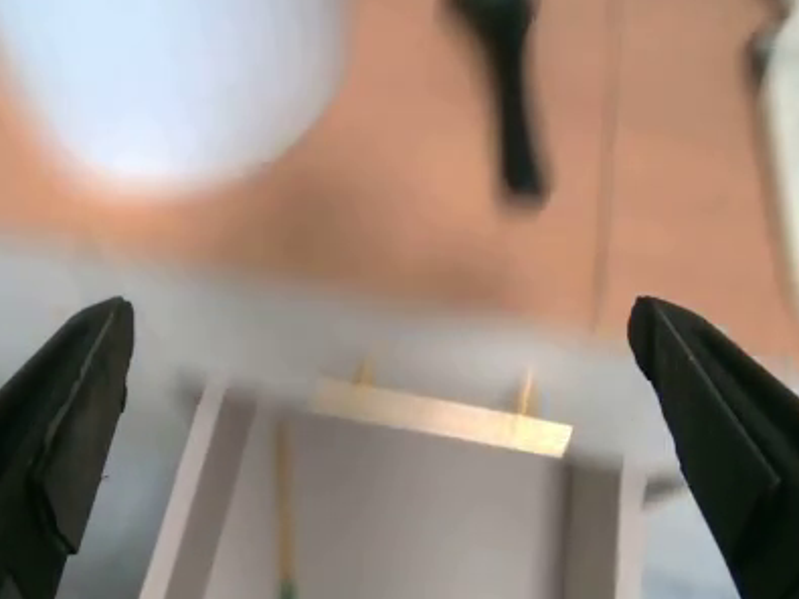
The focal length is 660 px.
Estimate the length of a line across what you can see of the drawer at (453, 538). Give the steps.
Real size ~ 35.7 cm
Edges: (161, 529), (642, 545)
Apparent size = sqrt((642 - 161)**2 + (545 - 529)**2) = 481 px
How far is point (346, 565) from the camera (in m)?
0.616
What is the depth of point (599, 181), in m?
0.280
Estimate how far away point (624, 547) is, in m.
0.486
